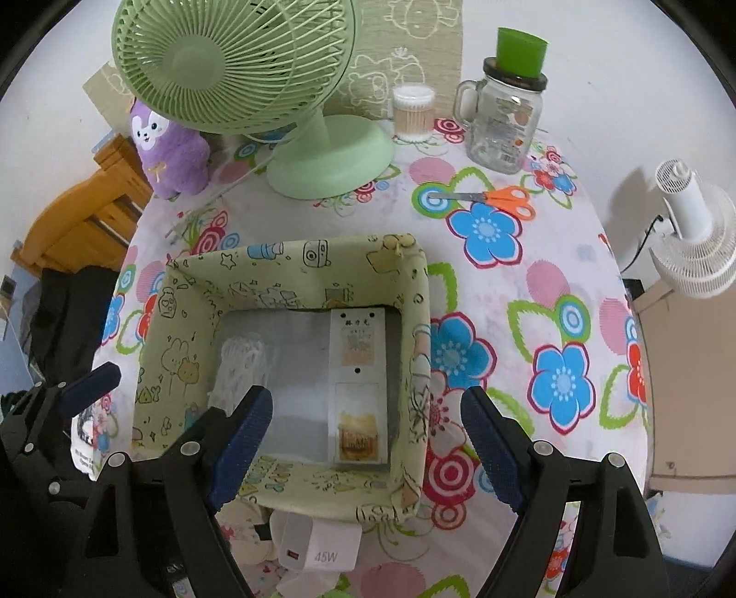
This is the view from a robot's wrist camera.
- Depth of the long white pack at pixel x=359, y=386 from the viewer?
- 204mm.
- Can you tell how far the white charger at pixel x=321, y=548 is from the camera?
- 144mm.
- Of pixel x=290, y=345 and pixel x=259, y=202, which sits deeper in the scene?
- Pixel x=259, y=202.
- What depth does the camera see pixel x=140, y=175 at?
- 356mm.
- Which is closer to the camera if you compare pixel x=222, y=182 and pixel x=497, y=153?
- Pixel x=497, y=153.
